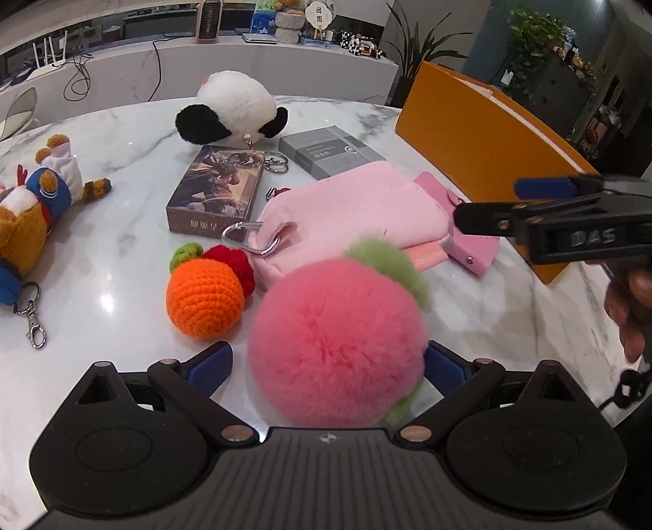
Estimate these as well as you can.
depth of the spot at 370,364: 106 millimeters
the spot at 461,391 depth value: 76 millimeters
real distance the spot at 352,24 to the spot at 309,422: 1862 millimeters
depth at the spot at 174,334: 155 millimeters
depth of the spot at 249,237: 183 millimeters
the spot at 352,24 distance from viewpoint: 1278 millimeters
